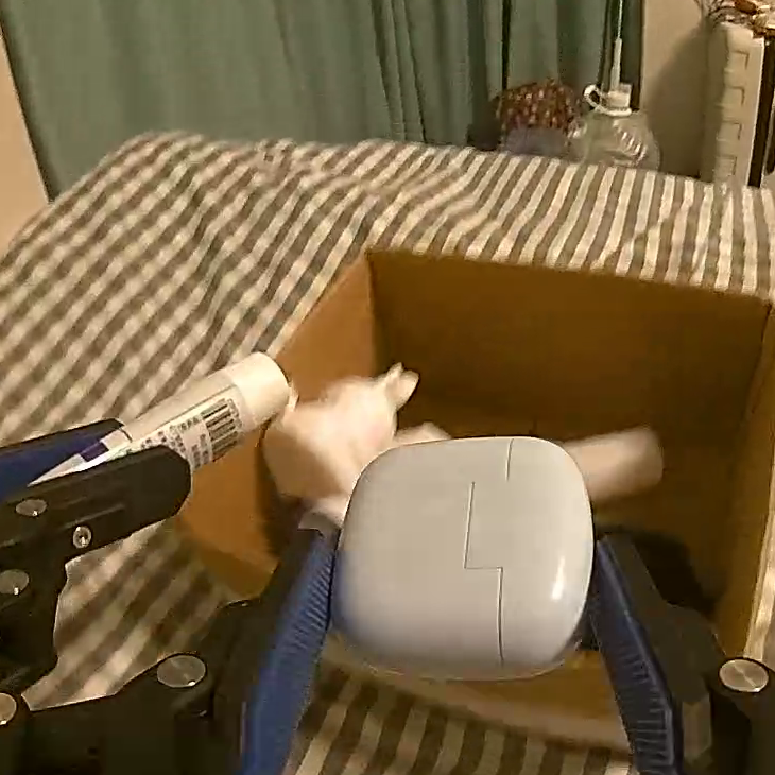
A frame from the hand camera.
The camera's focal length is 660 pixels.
If someone looks at this photo as it is, which side, left or right, should they search for the tube? -> Left
If only the left half of the picture were kept, would the tube be cropped out? -> No
